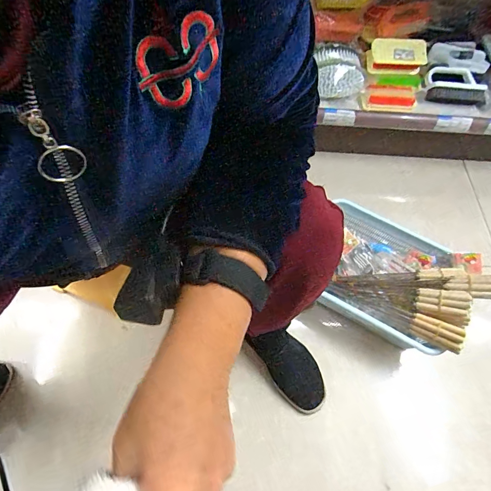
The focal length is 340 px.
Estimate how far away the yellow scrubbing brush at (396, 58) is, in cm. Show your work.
Edge pixels: (365, 55), (427, 56)
Real span parallel to the image plane ≈ 15.6 cm
Apparent span = √((427 - 365)² + (56 - 55)²) = 62 px
Distance from the camera = focal length · real span / apparent span = 340 · 15.6 / 62 = 85.5 cm
